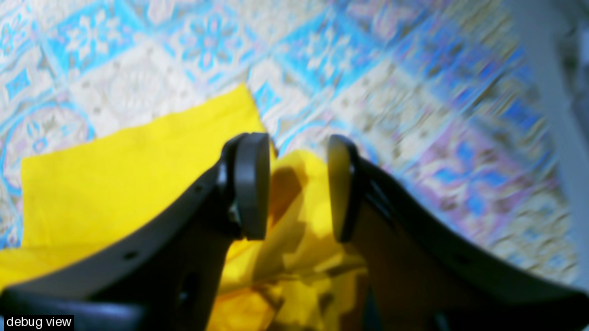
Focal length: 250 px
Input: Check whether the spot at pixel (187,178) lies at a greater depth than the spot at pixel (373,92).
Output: nope
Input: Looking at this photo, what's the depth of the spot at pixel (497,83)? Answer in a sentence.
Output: That's 25.4 cm.
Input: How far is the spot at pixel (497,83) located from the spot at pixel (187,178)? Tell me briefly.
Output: Close to 31.2 cm.
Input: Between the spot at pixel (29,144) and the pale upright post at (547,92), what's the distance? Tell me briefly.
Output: Best guess: 49.0 cm.
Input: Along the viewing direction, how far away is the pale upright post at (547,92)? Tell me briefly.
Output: 25.2 cm, roughly.
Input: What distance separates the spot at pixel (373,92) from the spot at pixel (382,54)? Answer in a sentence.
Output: It comes to 4.9 cm.
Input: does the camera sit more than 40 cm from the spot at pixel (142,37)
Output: nope
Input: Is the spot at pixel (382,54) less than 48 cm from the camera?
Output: yep
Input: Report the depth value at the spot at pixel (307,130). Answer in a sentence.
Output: The depth is 22.8 cm.
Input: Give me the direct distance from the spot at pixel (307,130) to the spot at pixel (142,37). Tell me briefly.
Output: 19.6 cm
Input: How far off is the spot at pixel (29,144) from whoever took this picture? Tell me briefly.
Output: Around 21.3 cm.
